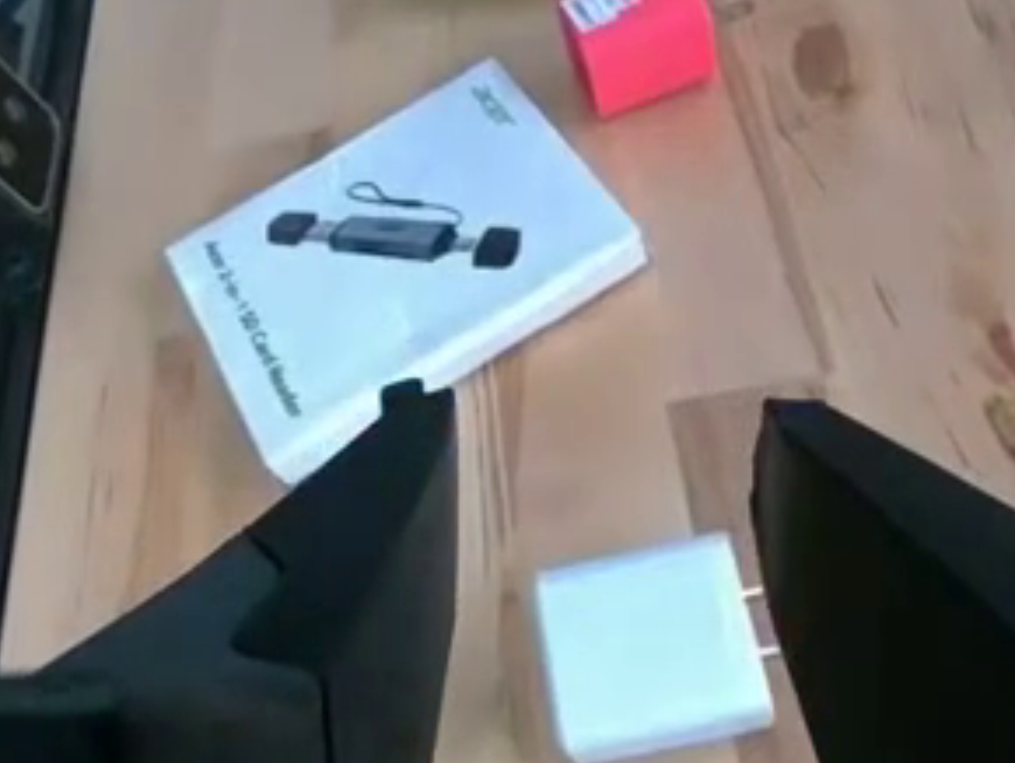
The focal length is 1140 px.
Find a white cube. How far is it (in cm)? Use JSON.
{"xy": [649, 649], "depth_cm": 23.5}
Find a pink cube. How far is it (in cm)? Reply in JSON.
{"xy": [638, 29], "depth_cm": 32.3}
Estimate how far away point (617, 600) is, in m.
0.242
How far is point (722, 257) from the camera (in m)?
0.312
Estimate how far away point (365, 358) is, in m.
0.300
